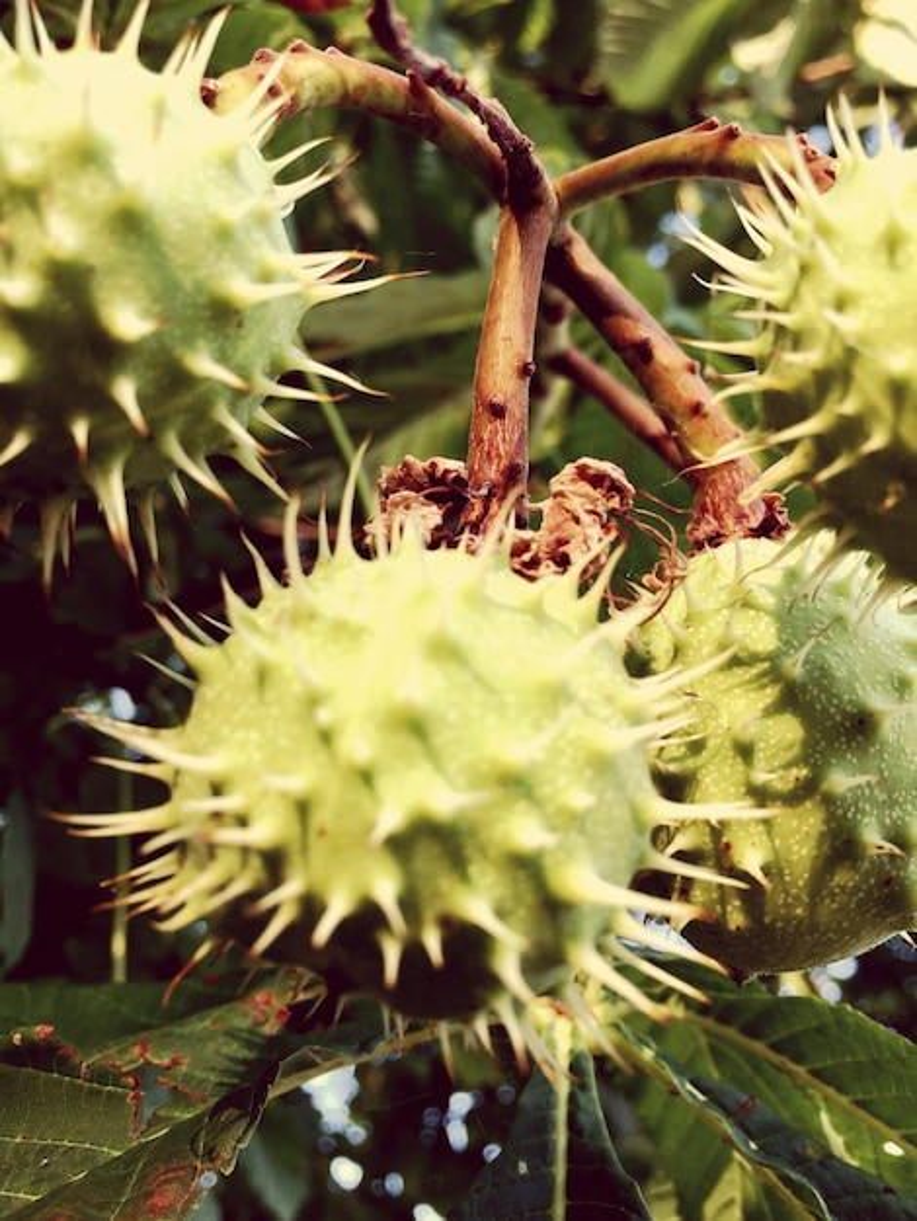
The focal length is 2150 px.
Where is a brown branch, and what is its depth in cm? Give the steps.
Position in the image: (668, 393)
Edges: (562, 225), (757, 533)
Apparent size = sqrt((757 - 562)**2 + (533 - 225)**2) = 365 px
Physical size ~ 3.8 cm
Depth = focal length * physical size / apparent size = 2150 * 3.8 / 365 = 22.4 cm
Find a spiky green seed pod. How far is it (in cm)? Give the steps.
Position in the image: (408, 781)
Edges: (98, 722), (677, 816)
Apparent size = sqrt((677 - 98)**2 + (816 - 722)**2) = 587 px
Physical size ~ 4.6 cm
Depth = focal length * physical size / apparent size = 2150 * 4.6 / 587 = 16.8 cm
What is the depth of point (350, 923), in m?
0.167
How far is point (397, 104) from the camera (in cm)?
21.1
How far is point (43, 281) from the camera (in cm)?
17.1
